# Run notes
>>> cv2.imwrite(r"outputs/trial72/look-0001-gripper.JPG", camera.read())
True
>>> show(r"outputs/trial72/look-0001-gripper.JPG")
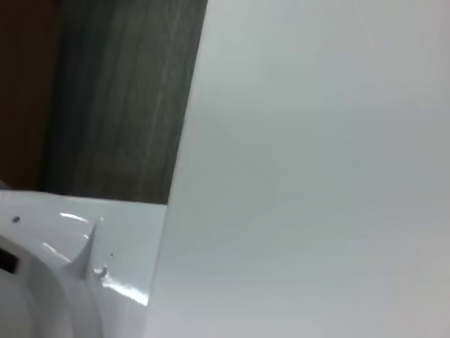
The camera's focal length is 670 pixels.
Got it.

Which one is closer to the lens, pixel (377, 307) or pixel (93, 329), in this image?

pixel (377, 307)

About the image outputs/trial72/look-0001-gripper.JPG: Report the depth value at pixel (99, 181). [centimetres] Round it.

109

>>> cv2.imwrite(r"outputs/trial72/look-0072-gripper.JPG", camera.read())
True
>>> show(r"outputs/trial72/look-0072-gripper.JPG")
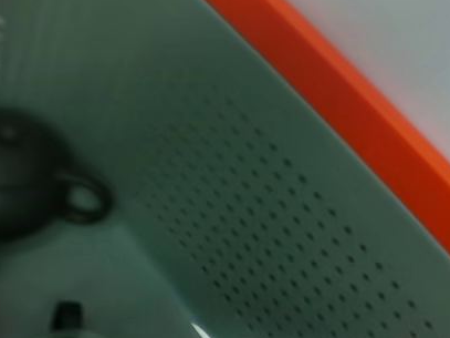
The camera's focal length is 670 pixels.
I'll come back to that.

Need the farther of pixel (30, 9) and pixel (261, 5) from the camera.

pixel (30, 9)

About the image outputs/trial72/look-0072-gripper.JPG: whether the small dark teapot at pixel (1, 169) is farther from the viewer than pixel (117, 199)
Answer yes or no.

no

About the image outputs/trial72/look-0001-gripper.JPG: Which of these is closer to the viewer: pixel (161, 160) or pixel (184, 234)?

pixel (184, 234)

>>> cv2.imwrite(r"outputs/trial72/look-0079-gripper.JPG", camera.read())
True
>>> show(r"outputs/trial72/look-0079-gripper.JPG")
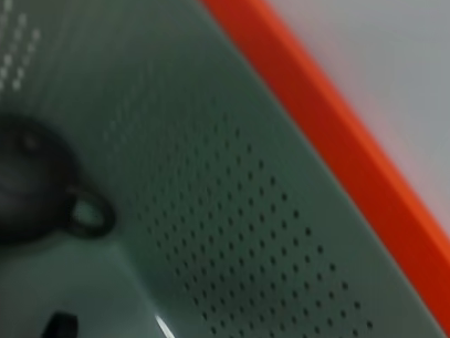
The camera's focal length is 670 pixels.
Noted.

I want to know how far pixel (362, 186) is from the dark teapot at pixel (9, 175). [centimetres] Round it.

19

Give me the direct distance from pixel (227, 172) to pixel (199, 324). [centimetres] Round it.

10

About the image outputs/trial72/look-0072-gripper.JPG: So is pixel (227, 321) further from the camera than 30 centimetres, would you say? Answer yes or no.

yes

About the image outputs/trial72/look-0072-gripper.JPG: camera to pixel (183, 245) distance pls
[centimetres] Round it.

38

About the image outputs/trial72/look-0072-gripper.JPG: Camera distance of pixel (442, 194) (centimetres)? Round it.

26

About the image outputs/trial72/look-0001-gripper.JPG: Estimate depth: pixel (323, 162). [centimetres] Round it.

25

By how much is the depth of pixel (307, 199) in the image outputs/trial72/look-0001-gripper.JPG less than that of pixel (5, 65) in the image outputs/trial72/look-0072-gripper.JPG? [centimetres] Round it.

14

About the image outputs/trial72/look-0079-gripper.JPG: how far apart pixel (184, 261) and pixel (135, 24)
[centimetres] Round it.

14

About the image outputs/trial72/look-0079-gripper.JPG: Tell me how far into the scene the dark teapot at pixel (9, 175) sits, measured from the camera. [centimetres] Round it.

36

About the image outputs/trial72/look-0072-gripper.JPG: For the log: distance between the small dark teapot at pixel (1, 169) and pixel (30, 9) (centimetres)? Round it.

9

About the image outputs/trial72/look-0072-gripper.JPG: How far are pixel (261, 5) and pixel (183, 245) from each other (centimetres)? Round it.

15

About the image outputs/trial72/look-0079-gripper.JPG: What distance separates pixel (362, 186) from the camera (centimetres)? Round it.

29

